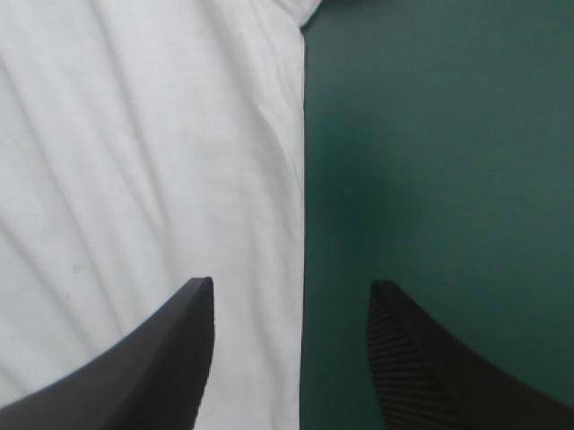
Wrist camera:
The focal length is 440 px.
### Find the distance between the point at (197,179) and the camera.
220 millimetres.

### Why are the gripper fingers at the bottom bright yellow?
They aren't yellow; the gripper fingers are black.

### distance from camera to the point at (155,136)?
222 millimetres.

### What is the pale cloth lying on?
A dark green surface

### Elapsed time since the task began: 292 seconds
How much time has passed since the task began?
292 seconds have passed since the task began.

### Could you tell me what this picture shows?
A wrinkled piece of white fabric lies on a dark green surface, with two dark gripper fingers reaching in from the bottom edge.

